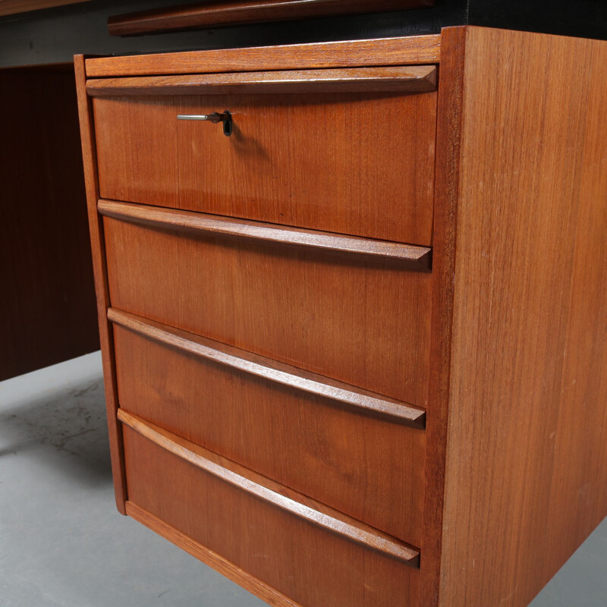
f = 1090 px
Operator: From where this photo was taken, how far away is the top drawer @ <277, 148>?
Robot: Approximately 99.4 centimeters
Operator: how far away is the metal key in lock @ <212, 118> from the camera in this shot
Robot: Approximately 101.9 centimeters
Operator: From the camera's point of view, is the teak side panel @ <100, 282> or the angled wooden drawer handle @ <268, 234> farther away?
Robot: The teak side panel
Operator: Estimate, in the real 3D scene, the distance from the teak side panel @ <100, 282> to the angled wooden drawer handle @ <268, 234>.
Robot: Approximately 31.1 centimeters
